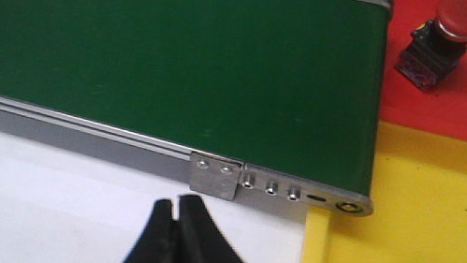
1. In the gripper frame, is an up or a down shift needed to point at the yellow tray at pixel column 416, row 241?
Down.
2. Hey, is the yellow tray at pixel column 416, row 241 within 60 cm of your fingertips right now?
Yes.
